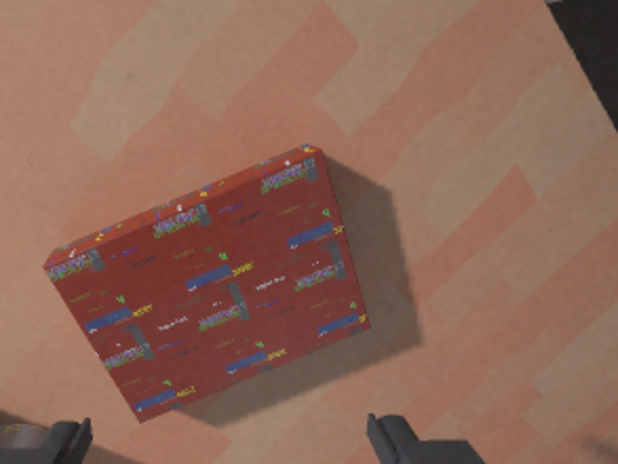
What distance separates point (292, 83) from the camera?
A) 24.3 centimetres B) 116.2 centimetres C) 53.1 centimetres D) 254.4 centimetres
A
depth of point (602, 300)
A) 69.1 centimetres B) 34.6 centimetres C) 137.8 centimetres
B
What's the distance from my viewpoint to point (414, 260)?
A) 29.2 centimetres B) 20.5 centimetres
A
